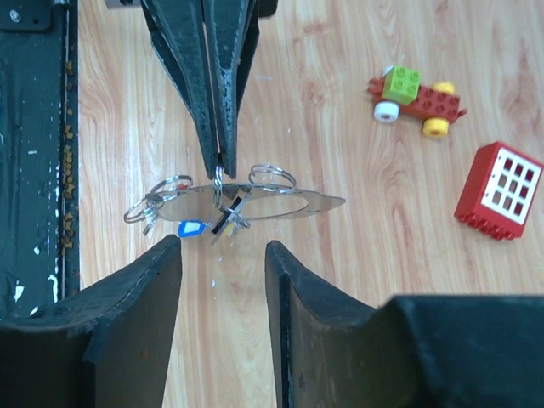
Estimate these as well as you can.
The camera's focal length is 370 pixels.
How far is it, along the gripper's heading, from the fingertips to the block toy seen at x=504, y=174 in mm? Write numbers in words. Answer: two hundred nine millimetres
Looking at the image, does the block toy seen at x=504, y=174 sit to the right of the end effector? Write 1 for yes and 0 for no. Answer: 1
